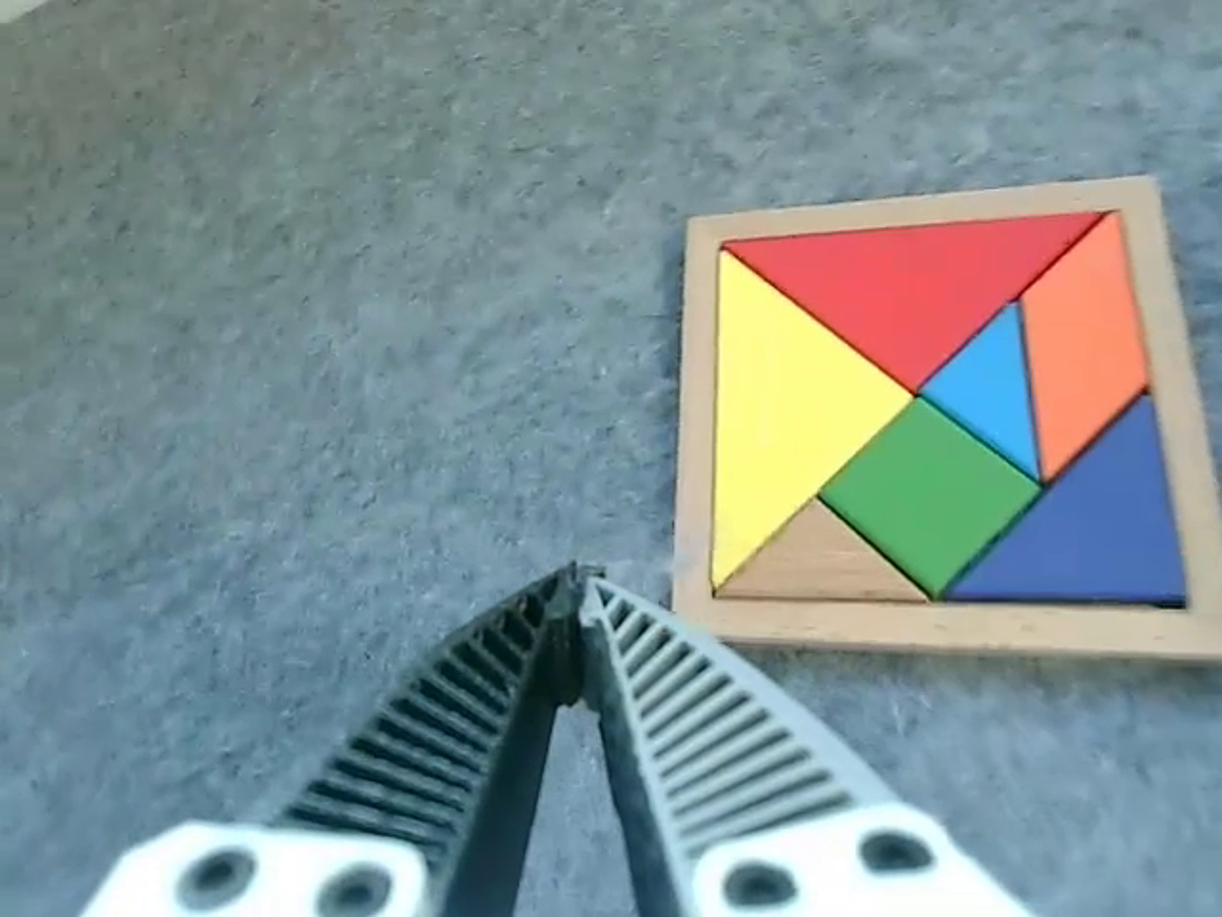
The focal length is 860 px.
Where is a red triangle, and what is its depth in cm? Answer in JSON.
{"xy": [898, 287], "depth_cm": 22.0}
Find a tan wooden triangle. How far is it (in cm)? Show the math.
Location: (816, 562)
Endpoints: (820, 503), (820, 600)
Span in the image = 600 - 503 = 97 px
Actual span: about 2.3 cm
Distance = focal length * actual span / span in the image = 860 * 2.3 / 97 = 20.4 cm
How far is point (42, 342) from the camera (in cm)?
29.4
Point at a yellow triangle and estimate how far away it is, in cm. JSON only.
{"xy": [789, 413], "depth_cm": 21.3}
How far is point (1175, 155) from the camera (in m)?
0.227
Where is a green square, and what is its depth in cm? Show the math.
Location: (930, 495)
Endpoints: (873, 439), (988, 546)
Span in the image = sqrt((988 - 873)^2 + (546 - 439)^2) = 157 px
Actual span: about 3.4 cm
Distance = focal length * actual span / span in the image = 860 * 3.4 / 157 = 18.6 cm
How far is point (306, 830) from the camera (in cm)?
8.0
